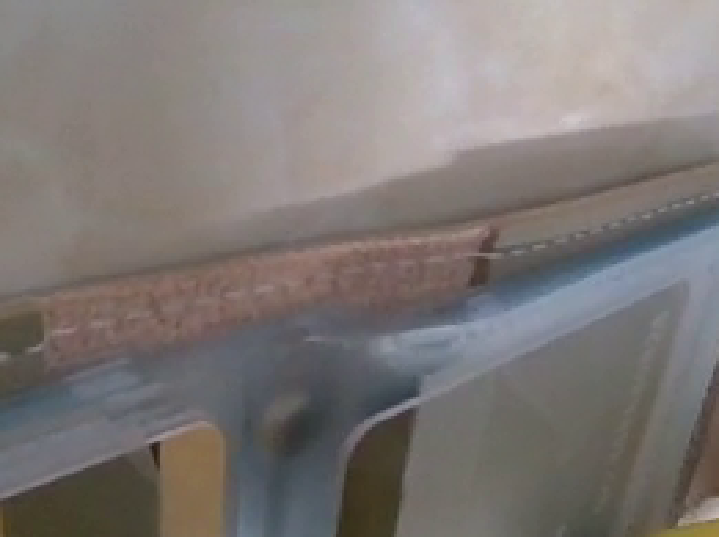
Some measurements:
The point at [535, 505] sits 4.7 in from the camera.
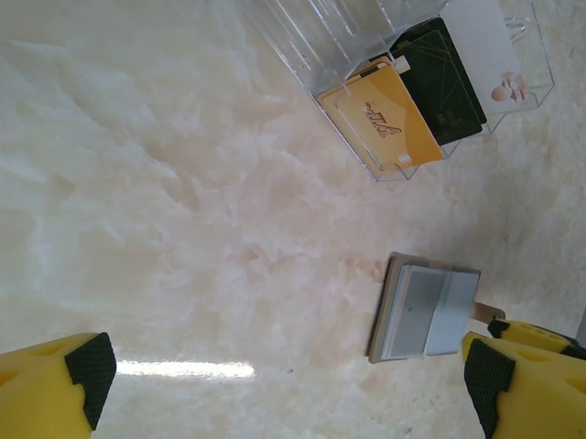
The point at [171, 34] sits 7.9 in from the camera.
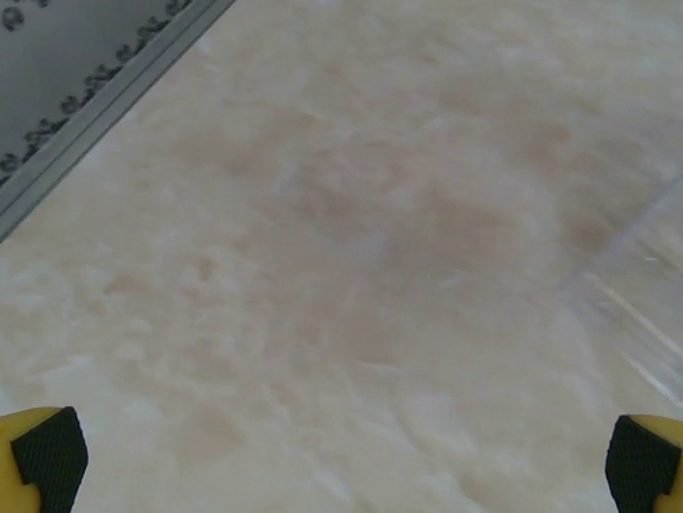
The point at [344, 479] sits 10.0 in from the camera.
